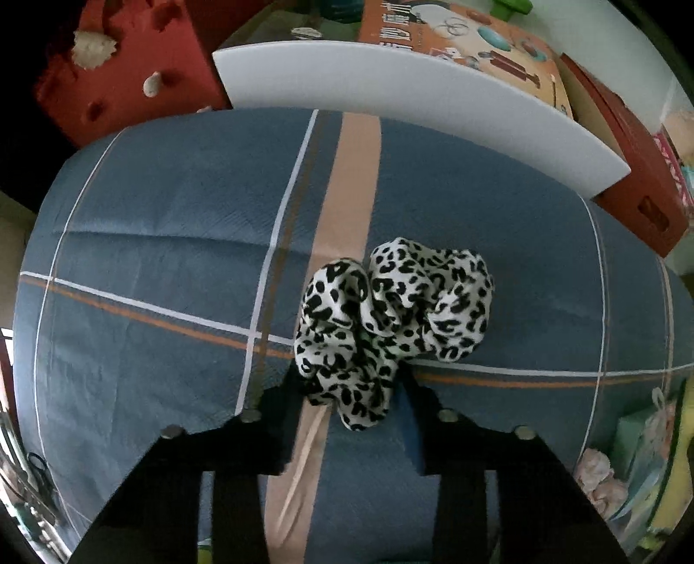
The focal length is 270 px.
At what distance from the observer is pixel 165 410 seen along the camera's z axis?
10.9 centimetres

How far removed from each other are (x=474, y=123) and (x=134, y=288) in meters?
0.266

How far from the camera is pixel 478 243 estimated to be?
0.135 m

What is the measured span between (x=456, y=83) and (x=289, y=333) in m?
0.203

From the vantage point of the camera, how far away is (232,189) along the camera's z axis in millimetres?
134

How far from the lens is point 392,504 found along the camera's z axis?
0.108 metres

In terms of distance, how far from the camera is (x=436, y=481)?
11.1cm

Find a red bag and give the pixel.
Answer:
[126,73]

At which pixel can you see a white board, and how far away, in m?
(433, 104), 0.156 m

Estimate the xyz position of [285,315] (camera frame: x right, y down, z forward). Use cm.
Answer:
(-2.8, 0.8, 12.3)

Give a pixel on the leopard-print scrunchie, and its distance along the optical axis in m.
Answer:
[390,321], 0.097 m

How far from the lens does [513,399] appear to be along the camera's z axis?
0.120 m

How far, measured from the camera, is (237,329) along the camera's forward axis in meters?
0.121

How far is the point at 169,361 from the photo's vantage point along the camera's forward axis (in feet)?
0.376

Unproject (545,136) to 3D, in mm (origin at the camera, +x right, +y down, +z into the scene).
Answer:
(170, -137, 147)

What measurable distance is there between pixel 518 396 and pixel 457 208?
11.4 centimetres

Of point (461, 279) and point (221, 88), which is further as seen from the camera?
point (221, 88)

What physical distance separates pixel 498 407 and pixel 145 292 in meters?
0.205

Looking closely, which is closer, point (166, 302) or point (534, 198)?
point (166, 302)

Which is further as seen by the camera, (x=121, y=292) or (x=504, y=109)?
(x=504, y=109)

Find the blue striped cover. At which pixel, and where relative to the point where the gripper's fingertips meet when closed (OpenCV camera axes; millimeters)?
[174,225], offset (-99, -77, -3)
